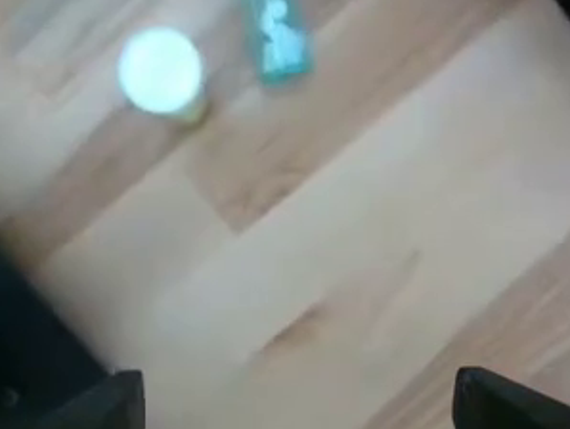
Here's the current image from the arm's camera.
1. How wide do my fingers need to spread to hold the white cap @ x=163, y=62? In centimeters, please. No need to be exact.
3 cm
